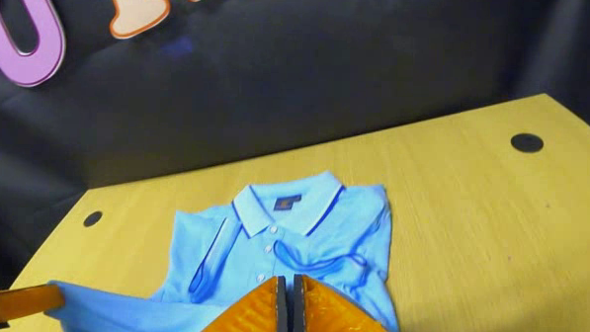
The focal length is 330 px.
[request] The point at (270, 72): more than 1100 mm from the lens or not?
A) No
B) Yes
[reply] A)
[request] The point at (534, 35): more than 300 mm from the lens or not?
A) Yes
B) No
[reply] A)
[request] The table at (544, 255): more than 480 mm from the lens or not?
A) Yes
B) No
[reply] B)
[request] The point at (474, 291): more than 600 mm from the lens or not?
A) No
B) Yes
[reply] A)
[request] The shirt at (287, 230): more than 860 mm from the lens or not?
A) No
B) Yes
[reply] A)
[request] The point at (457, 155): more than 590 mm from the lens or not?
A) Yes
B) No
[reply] B)
